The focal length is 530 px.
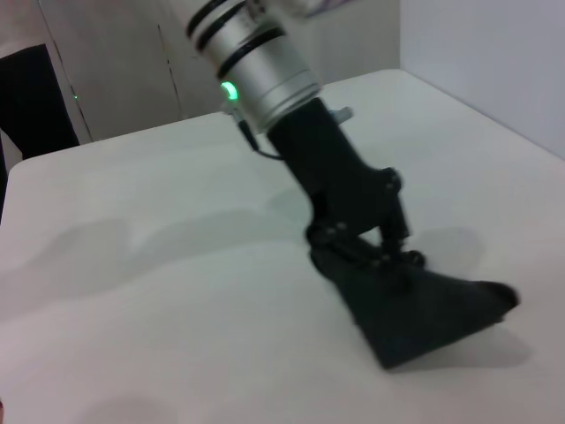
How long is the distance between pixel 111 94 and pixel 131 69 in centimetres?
13.8

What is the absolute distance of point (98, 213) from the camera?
583mm

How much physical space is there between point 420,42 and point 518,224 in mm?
373

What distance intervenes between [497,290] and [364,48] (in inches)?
42.93

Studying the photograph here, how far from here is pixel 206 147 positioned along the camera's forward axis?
688mm

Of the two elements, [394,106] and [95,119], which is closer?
[394,106]

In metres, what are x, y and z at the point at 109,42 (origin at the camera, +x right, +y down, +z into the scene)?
(-0.637, -0.608, 1.924)

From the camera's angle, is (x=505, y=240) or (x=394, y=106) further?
(x=394, y=106)

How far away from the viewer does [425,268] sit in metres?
0.47

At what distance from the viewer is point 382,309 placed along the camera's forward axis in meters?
0.36

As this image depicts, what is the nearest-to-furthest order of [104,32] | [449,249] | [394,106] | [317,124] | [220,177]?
[317,124] → [449,249] → [220,177] → [394,106] → [104,32]

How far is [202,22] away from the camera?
0.34m

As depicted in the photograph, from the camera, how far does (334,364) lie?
1.283ft

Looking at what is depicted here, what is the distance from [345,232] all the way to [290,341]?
0.11m

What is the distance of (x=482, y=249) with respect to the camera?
18.82 inches

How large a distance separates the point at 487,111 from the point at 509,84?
0.184ft

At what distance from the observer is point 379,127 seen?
2.255 ft

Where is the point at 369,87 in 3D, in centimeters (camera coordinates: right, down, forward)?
(11.9, -18.5, 79.0)

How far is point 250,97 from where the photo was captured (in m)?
0.35

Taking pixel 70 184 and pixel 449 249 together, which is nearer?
pixel 449 249

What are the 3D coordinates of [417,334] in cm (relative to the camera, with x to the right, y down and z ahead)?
(8.4, 7.9, 35.0)

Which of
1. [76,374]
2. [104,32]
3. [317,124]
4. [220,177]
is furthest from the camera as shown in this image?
[104,32]

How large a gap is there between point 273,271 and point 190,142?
289 millimetres
